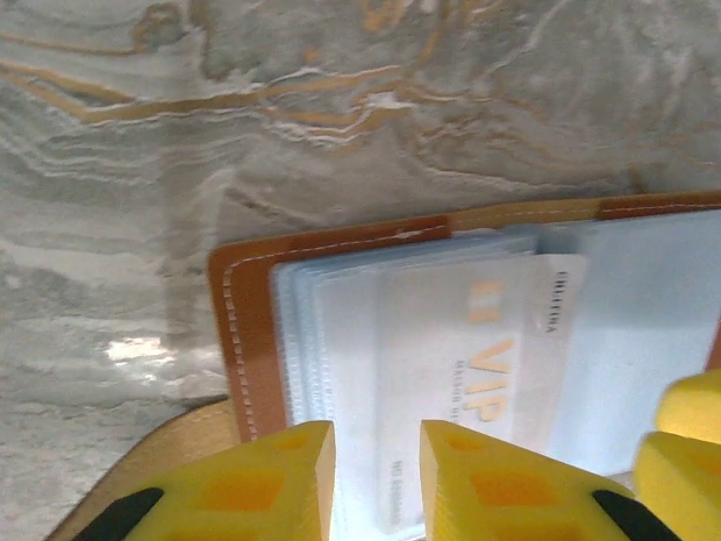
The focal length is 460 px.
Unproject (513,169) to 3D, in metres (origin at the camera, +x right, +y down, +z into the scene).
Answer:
(0.039, -0.026, 0.117)

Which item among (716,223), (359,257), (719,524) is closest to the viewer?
(719,524)

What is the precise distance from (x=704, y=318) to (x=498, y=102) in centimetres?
9.5

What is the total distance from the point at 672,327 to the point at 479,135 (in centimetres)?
8.7

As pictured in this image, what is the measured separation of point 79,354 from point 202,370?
26mm

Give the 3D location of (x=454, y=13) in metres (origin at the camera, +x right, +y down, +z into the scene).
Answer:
(0.020, -0.055, 0.097)

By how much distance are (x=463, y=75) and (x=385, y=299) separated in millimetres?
54

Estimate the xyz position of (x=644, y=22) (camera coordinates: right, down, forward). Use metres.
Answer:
(0.071, -0.062, 0.112)

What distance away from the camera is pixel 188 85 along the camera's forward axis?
3.45 inches

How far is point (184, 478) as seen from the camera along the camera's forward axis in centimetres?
6.6

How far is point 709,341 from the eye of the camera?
0.14 m

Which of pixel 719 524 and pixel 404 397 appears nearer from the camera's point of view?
pixel 719 524

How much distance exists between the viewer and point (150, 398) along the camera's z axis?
0.360 feet

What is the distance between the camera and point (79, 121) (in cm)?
8.4

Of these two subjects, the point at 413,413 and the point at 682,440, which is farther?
the point at 413,413

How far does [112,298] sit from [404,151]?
7.2cm

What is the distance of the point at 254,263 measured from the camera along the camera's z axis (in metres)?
0.10

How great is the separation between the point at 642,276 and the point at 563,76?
0.06 meters

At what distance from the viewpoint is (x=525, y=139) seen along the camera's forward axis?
11.4 cm

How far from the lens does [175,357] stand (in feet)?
0.35

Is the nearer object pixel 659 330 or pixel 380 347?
pixel 380 347

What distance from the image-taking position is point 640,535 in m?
0.05

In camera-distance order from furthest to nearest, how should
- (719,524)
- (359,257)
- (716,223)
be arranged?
(716,223)
(359,257)
(719,524)
